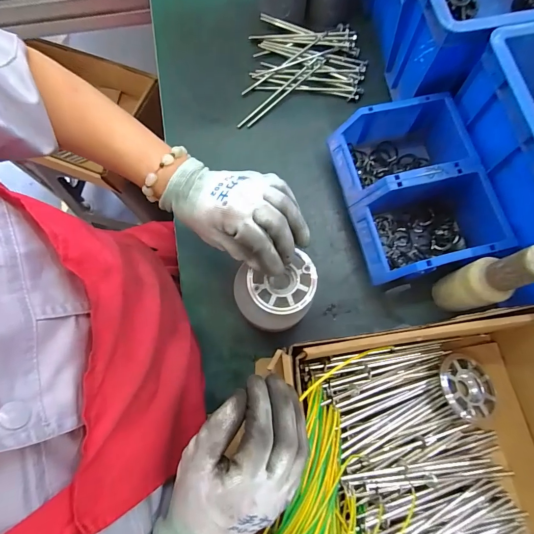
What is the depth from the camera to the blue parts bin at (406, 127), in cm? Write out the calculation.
Opposite edges: (334, 167), (462, 123)
Physical size across the line of sight ≈ 17.8 cm
Apparent size = √((462 - 334)² + (167 - 123)²) = 135 px
Focal length ≈ 330 px
Distance = focal length · physical size / apparent size = 330 · 17.8 / 135 = 43.5 cm
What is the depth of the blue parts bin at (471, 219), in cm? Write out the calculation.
Opposite edges: (357, 238), (497, 199)
Physical size across the line of sight ≈ 17.9 cm
Apparent size = √((497 - 357)² + (238 - 199)²) = 145 px
Distance = focal length · physical size / apparent size = 330 · 17.9 / 145 = 40.7 cm
